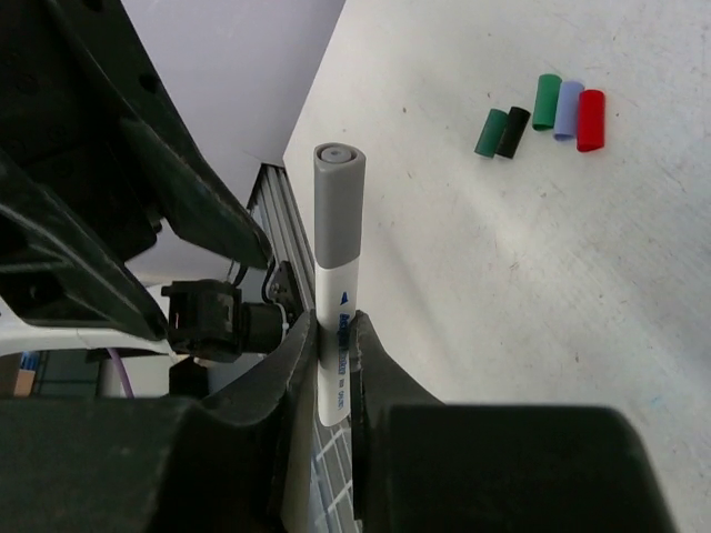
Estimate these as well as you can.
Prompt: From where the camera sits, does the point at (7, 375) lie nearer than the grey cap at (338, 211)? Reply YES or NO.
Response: NO.

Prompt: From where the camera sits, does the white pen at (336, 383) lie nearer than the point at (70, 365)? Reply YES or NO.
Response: YES.

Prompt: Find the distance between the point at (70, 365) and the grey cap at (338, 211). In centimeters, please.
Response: Roughly 268.2 centimeters.

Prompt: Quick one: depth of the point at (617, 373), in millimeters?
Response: 206 millimeters from the camera.

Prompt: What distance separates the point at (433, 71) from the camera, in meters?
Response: Somewhere near 0.365 meters.

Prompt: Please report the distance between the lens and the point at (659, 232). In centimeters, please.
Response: Roughly 19.8 centimeters from the viewpoint.

